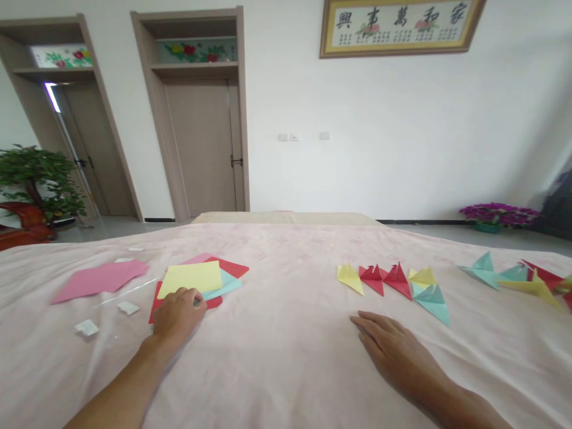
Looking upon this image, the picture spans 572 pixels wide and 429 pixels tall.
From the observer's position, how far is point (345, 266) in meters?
0.530

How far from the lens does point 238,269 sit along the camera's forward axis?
0.545 meters

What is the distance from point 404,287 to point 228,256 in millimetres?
502

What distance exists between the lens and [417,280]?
1.816ft

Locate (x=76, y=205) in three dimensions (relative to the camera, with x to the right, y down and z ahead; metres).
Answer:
(-2.209, -0.127, 1.666)

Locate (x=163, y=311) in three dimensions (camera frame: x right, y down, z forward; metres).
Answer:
(-0.227, 0.238, 0.319)

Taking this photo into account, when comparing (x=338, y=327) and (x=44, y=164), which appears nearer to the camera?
(x=338, y=327)

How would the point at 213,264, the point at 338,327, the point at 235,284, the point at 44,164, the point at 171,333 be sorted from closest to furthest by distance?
the point at 171,333, the point at 338,327, the point at 235,284, the point at 213,264, the point at 44,164

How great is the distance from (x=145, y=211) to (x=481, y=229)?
3694mm

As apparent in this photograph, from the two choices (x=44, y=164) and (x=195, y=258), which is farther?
(x=44, y=164)

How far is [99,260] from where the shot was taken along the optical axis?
53.8 cm

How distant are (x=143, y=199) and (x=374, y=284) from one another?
2.404m

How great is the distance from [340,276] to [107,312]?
551 millimetres

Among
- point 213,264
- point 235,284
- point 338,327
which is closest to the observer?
point 338,327

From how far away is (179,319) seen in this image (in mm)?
315

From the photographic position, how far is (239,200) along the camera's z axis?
2.312m

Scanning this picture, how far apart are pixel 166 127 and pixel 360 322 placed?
7.738 feet

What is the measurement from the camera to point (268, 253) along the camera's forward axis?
655 millimetres

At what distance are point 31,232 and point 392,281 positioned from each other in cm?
232.1

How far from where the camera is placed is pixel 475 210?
2.391 metres

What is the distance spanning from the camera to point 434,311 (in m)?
0.448

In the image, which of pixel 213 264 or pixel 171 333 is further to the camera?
pixel 213 264

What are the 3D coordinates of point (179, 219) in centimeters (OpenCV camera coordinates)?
(-129.2, 8.8, 208.4)
